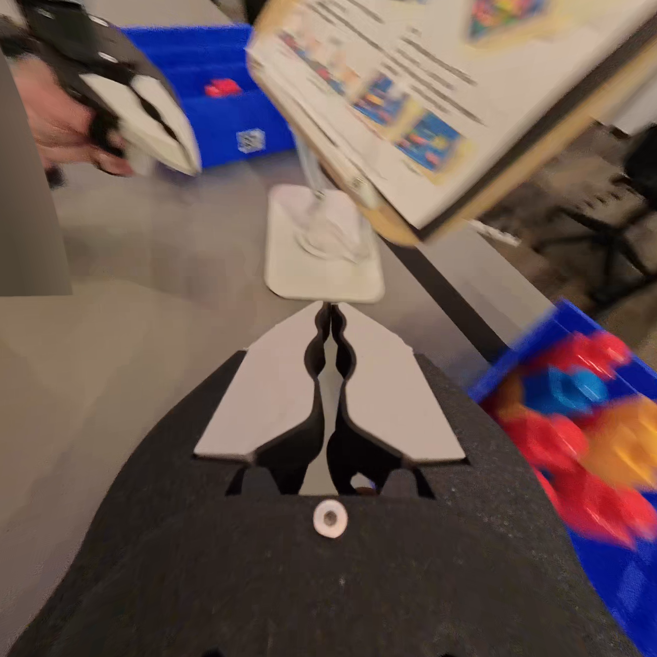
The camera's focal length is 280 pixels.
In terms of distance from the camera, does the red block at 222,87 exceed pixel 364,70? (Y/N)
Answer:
Y
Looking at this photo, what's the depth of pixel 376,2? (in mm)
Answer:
I'd estimate 248 millimeters.
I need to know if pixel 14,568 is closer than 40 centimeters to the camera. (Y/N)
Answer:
Y
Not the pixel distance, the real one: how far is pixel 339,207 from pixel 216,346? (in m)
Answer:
0.307 meters or so.
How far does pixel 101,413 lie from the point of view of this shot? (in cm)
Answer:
About 27.8 centimeters from the camera.
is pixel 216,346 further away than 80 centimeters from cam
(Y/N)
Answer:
N
